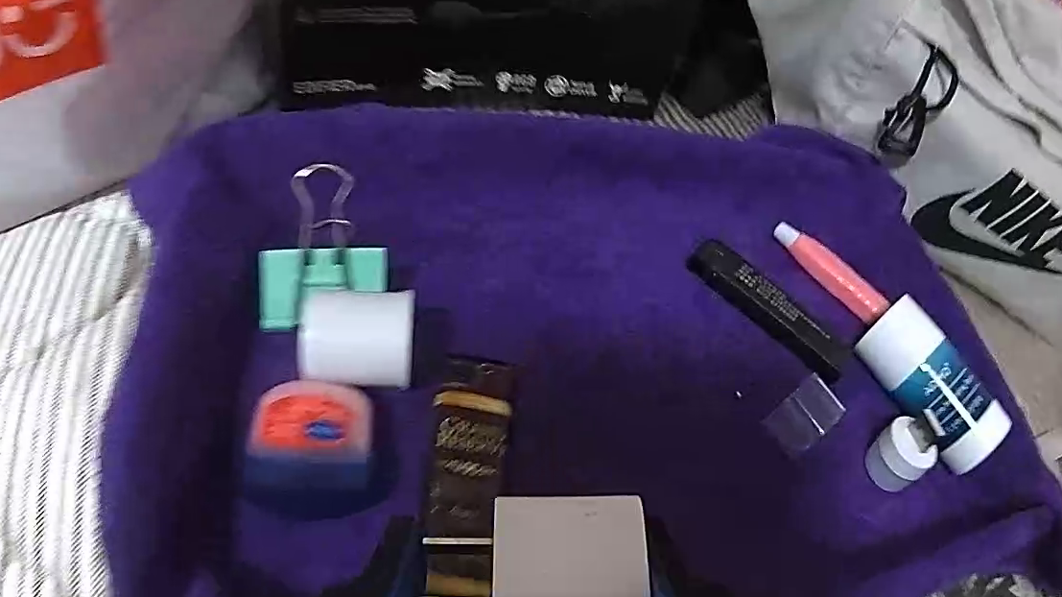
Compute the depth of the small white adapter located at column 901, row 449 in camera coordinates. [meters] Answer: About 0.180 meters
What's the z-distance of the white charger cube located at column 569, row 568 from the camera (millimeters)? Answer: About 101 millimeters
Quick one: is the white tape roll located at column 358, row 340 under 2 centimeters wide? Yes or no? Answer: No
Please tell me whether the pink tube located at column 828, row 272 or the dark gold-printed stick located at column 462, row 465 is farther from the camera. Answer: The pink tube
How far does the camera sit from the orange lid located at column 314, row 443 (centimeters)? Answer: About 14.5 centimeters
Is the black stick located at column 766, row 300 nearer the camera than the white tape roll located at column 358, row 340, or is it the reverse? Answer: The white tape roll
